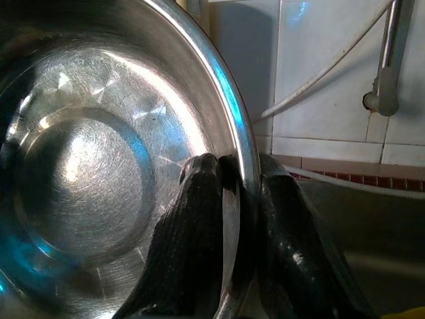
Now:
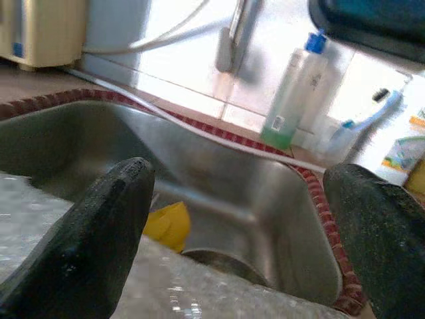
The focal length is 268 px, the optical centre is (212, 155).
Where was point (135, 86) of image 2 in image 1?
[271, 151]
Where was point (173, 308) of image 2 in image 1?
out of view
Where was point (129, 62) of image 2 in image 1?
[261, 129]
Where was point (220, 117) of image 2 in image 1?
[380, 161]
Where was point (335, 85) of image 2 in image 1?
out of view
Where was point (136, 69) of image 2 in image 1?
[270, 135]
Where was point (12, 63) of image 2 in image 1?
hidden
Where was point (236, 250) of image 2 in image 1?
out of view
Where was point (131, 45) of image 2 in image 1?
[262, 113]
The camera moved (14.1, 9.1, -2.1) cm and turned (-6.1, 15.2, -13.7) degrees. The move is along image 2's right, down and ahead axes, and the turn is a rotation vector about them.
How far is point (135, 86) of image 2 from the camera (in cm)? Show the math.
Match in image 1: (271, 151)
Lens distortion: small
Corrected for the turn = (271, 151) rotated by (6.1, -15.2, 13.7) degrees = (202, 128)
Shift in x = 202 − 135 = 67 px
Pixels from centre = 202 − 212 = -10 px
Depth = (focal length × move right − pixels from centre × move ahead) / shift = (268 × 14.1 − (-10) × (-2.1)) / 67 = (3778.8 − 21) / 67 = 3757.8 / 67 = 56.1 cm
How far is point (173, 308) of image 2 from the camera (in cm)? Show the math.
Match in image 1: out of view, so can't triangulate
Estimated depth ≈ 12.4 cm
